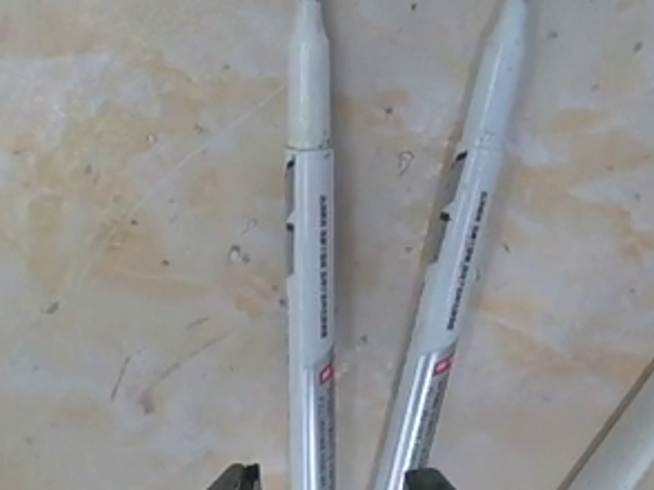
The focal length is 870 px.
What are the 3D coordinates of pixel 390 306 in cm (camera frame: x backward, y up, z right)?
(-19.6, -1.4, 1.4)

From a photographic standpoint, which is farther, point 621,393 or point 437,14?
point 621,393

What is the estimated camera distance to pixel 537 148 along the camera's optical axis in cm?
18.8

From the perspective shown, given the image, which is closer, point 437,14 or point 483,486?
point 437,14

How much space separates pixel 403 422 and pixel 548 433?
0.037 m

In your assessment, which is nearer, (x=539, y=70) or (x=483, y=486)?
(x=539, y=70)

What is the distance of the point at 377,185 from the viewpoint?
18.9cm

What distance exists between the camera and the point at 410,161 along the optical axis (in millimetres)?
188

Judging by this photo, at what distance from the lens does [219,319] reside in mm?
196

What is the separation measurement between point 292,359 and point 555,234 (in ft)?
0.211

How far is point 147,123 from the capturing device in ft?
0.607

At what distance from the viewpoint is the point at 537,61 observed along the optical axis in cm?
18.4

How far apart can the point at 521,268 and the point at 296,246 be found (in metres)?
0.051

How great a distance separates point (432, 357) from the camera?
191 mm

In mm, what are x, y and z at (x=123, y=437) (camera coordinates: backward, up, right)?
(-203, -45, -48)

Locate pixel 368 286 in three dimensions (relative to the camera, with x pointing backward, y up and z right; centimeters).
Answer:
(-19.5, -0.9, 0.9)

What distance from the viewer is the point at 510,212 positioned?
0.191 m

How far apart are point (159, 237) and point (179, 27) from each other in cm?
4.3

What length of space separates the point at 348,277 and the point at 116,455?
0.070 m

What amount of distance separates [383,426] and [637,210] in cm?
7.6

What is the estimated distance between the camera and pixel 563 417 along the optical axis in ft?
0.671
